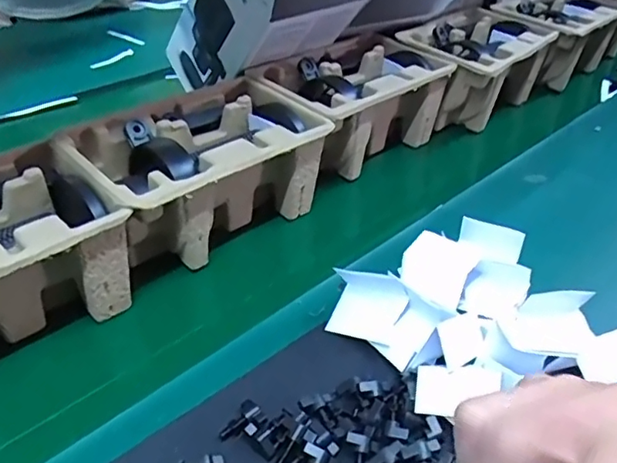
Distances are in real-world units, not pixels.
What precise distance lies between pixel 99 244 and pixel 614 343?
0.40 meters

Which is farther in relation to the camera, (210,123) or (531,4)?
(531,4)

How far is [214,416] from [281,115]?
0.31 meters

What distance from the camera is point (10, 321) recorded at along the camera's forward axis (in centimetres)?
43.7

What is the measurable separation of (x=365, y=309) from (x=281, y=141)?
6.77 inches

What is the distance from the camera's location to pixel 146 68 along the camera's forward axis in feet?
3.05

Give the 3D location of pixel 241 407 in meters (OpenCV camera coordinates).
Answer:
(-0.048, 0.126, 0.399)

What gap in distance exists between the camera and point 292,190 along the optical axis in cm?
57.7

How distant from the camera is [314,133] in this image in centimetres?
53.4

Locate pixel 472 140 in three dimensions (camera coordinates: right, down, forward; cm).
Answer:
(22.4, -12.5, 76.0)

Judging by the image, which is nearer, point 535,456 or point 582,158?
point 535,456

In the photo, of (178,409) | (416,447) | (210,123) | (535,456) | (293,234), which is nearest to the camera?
(535,456)

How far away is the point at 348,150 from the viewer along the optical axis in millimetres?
627

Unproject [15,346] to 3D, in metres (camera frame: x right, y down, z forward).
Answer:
(-0.239, 0.094, 0.453)

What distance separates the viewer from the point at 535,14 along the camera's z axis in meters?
0.85

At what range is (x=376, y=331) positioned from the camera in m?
0.45

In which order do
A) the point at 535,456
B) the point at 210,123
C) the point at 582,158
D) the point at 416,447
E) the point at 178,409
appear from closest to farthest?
the point at 535,456 < the point at 416,447 < the point at 178,409 < the point at 210,123 < the point at 582,158

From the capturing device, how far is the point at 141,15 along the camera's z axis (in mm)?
1087

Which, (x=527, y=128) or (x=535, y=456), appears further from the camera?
(x=527, y=128)

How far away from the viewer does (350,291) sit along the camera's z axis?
46.1 cm

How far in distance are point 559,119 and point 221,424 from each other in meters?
0.73

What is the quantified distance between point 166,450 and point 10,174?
0.27m

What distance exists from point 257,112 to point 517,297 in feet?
1.03
